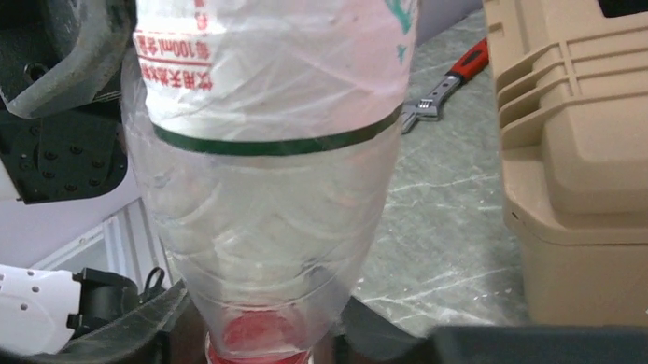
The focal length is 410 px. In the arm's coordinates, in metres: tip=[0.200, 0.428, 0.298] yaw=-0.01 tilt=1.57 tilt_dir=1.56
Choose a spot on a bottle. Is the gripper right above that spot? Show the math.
Bottle: at (262, 105)
Spot straight below the gripper: (264, 272)
Error right in the picture ≈ 0.038 m
Error up in the picture ≈ -0.039 m (measured parallel to the ground, though from here the point appears above the landing spot)
Picture right, in the arm's axes = (cos(yaw), sin(yaw)) = (cos(-0.01), sin(-0.01)) = (1.000, -0.010)
Picture up, in the arm's axes = (-sin(yaw), cos(yaw)) = (0.010, 1.000)
Move = error right × picture right + error up × picture up = 0.038 × (1.000, -0.010) + (-0.039) × (0.010, 1.000) = (0.038, -0.039) m
Goal = tip + move = (0.200, 0.428) + (0.038, -0.039) = (0.238, 0.389) m
Length of the move = √(0.038² + (-0.039)²) = 0.054 m
Lined up (within 0.02 m)? 0.054 ≥ 0.02, so no
